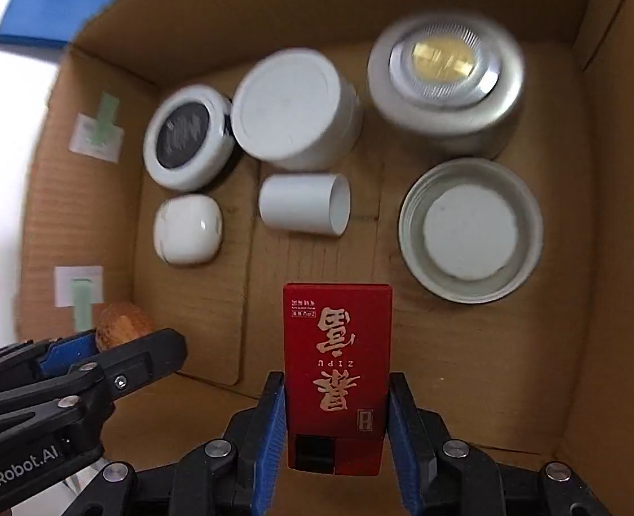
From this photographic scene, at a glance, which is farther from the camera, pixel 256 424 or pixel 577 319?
pixel 577 319

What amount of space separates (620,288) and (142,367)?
209 millimetres

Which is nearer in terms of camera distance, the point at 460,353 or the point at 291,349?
the point at 291,349

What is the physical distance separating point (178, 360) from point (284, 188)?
98 mm

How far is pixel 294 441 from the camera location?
108mm

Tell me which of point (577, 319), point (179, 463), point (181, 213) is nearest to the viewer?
point (179, 463)

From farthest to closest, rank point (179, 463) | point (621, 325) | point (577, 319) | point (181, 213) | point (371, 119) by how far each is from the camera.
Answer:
1. point (181, 213)
2. point (371, 119)
3. point (577, 319)
4. point (621, 325)
5. point (179, 463)

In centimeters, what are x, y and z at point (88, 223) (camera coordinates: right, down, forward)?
(-17.6, -3.1, 22.4)

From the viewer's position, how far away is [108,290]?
0.244 m

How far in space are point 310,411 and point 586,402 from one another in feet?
0.422

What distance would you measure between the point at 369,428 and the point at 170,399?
0.167 metres

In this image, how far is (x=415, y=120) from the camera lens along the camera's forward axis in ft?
0.375

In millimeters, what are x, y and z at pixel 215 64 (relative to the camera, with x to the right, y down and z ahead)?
(-74, -141, 214)

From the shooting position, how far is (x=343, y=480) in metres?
0.137

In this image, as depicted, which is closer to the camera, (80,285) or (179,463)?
(179,463)

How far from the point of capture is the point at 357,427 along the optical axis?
4.08 inches

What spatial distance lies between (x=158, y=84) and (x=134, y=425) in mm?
251

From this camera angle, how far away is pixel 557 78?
13.3 centimetres

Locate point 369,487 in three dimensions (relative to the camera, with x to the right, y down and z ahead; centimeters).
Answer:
(2.3, 10.4, 13.1)

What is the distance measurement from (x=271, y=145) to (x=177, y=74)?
0.139m

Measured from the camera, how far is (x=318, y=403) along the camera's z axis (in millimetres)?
106

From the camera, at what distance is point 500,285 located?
12.7 centimetres

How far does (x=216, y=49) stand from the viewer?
0.197 m
